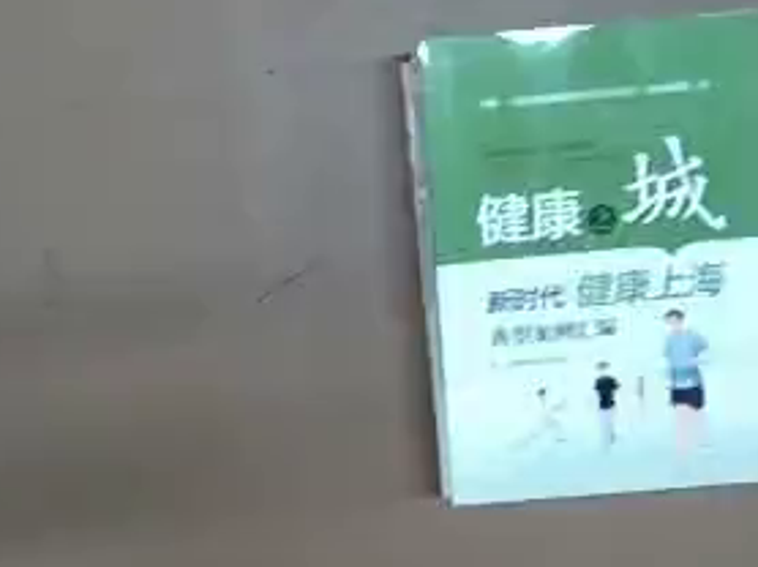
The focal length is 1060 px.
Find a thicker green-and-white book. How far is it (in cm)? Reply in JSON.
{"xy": [598, 254], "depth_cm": 53.4}
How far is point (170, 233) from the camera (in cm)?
57.3
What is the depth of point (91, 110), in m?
0.565
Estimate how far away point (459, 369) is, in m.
0.541
